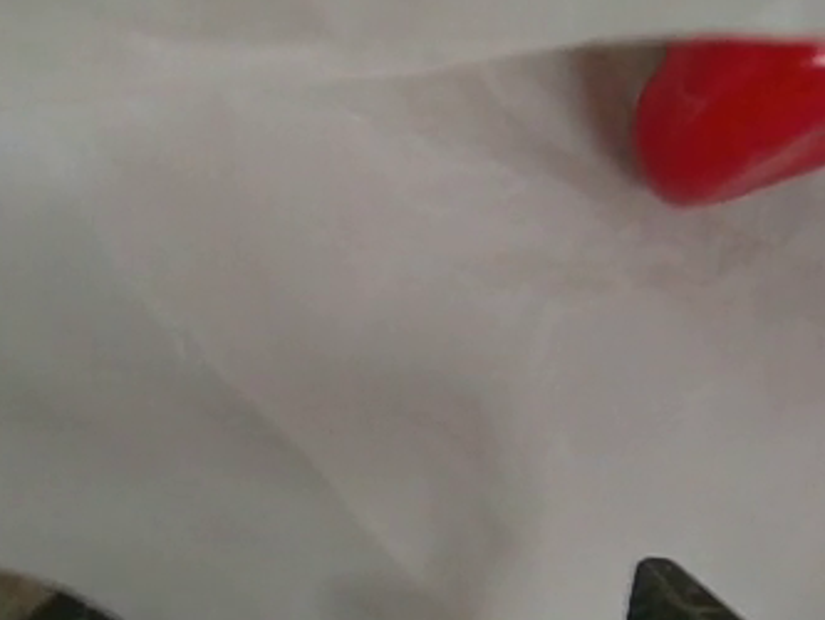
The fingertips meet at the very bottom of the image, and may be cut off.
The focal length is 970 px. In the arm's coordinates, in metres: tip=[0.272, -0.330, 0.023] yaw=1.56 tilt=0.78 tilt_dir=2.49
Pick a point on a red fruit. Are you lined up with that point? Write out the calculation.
Red fruit: at (806, 107)
Where the gripper would land if it went straight down: (308, 588)
Gap right in the picture ≈ 0.048 m
Gap up in the picture ≈ 0.055 m
Picture right, in the arm's axes = (cos(yaw), sin(yaw)) = (cos(1.56), sin(1.56)) = (0.011, 1.000)
Picture up, in the arm's axes = (-sin(yaw), cos(yaw)) = (-1.000, 0.011)
Move = gap right × picture right + gap up × picture up = 0.048 × (0.011, 1.000) + 0.055 × (-1.000, 0.011) = (-0.054, 0.049) m
New position = tip + move = (0.272, -0.330) + (-0.054, 0.049) = (0.218, -0.281) m
Length of the move = √((-0.054)² + 0.049²) = 0.073 m
Lined up (within 0.02 m)? 0.073 ≥ 0.02, so no
